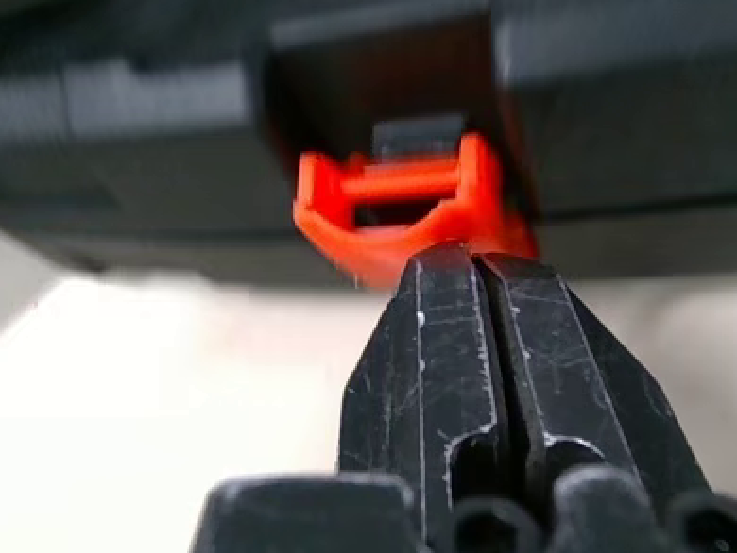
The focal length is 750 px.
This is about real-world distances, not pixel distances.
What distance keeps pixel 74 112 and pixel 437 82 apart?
61 mm

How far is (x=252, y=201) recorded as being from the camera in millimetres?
126

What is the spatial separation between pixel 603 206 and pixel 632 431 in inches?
2.22

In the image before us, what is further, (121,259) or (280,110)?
(121,259)

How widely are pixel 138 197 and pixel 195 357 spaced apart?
0.049 m

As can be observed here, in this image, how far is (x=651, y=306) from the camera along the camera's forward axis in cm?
13.3

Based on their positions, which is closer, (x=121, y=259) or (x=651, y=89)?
(x=651, y=89)

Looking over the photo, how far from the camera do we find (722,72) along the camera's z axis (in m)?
0.088

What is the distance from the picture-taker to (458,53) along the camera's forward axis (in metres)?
0.102

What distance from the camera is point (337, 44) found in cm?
10.6

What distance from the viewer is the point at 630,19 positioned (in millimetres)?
89

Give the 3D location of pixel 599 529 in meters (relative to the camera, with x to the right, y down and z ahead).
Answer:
(0.016, 0.017, 0.050)

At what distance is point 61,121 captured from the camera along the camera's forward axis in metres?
0.126

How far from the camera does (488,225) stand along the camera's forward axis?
0.329ft

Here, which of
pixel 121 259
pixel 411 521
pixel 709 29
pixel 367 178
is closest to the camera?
pixel 411 521

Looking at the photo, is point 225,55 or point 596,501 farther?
point 225,55

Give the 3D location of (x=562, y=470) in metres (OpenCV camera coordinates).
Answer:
(0.016, 0.016, 0.061)

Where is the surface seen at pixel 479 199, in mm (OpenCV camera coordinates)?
(15, -10, 97)

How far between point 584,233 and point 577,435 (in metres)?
0.063

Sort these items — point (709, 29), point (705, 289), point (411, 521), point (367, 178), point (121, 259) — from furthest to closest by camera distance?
point (121, 259) > point (705, 289) > point (367, 178) > point (709, 29) > point (411, 521)

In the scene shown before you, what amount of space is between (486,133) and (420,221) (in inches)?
0.77

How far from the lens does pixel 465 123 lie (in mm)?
109
